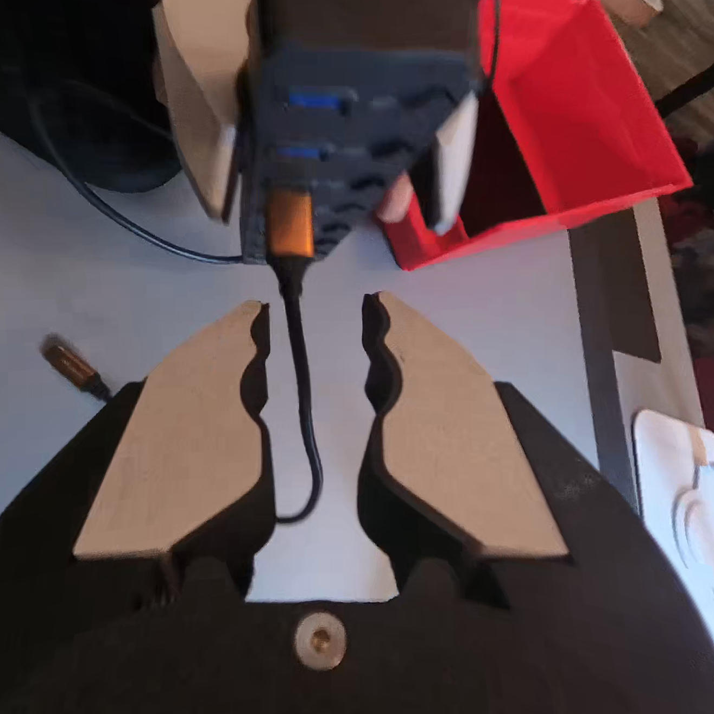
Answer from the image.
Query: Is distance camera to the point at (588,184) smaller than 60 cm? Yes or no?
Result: yes
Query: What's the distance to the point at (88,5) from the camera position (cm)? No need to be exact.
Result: Roughly 24 cm.
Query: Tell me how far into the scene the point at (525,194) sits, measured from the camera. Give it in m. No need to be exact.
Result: It's roughly 0.34 m from the lens.
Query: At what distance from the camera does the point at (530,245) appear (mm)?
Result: The point at (530,245) sits about 455 mm away.
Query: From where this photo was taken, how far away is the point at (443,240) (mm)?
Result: Approximately 365 mm.
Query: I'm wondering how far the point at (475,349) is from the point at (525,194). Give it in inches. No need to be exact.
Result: Roughly 5 in in a straight line.
